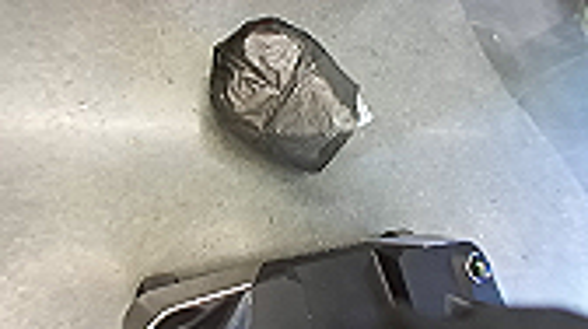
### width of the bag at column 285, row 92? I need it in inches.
Around 12.8 inches

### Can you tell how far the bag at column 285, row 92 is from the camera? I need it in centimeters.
Around 66.7 centimeters

